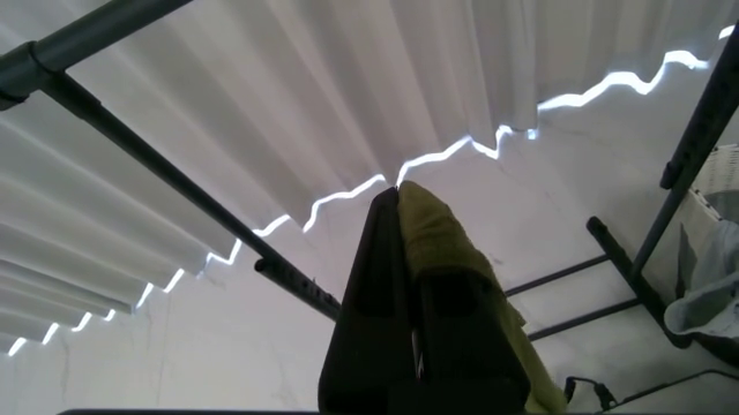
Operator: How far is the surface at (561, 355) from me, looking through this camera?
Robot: 1024 mm.
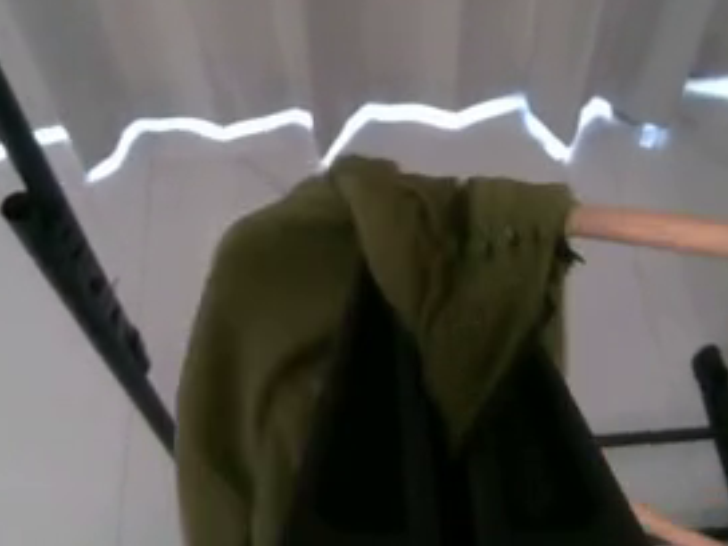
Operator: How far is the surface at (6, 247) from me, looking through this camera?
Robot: 1441 mm.
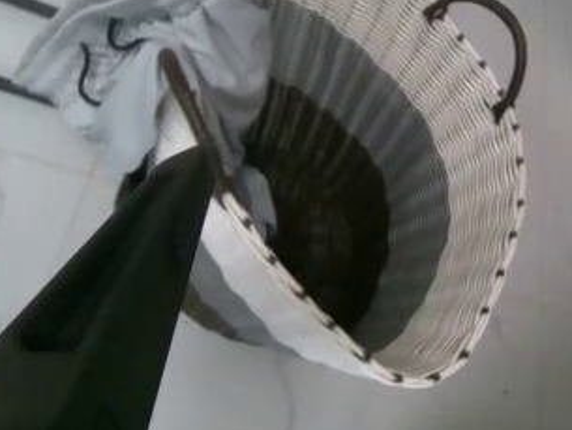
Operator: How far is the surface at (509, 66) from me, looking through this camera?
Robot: 1285 mm.
